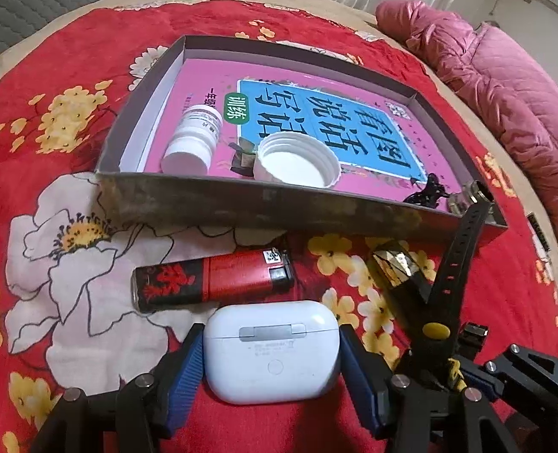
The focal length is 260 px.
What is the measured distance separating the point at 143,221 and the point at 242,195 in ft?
0.183

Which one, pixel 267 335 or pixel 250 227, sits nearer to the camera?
pixel 267 335

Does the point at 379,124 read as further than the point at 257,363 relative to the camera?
Yes

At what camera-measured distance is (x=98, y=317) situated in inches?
3.47

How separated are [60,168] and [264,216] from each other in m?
0.140

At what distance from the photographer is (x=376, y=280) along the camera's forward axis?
15.0cm

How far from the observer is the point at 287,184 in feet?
0.373

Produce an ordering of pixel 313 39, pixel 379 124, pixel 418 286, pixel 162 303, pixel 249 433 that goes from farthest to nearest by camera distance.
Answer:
pixel 313 39, pixel 379 124, pixel 418 286, pixel 162 303, pixel 249 433

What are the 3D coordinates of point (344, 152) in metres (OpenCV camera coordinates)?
(0.050, -0.057, 0.191)

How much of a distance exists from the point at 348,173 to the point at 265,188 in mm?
87

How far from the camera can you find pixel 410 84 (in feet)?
1.280

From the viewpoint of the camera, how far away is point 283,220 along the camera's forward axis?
0.452 ft

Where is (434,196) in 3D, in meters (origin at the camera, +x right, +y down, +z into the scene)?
(0.115, -0.026, 0.170)

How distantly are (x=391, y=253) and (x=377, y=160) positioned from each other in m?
0.088

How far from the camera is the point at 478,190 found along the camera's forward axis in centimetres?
17.2

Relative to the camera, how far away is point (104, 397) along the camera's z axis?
0.058 metres

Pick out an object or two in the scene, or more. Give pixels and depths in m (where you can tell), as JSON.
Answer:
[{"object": "white lid", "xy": [298, 166], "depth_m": 0.157}, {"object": "shallow grey box", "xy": [277, 204], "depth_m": 0.125}, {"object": "pink quilted jacket", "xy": [512, 91]}, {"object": "black clip", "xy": [426, 190], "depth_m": 0.172}, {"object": "white pill bottle", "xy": [194, 138], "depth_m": 0.126}]

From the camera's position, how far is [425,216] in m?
0.141
